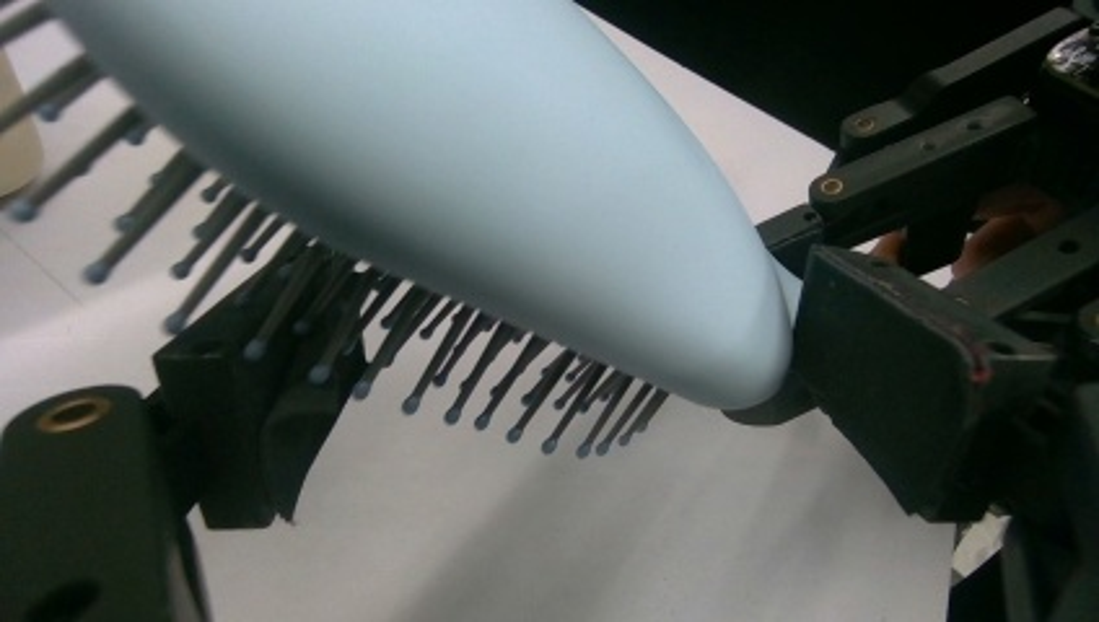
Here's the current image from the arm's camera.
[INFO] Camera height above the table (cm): 16
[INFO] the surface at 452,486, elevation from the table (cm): 0
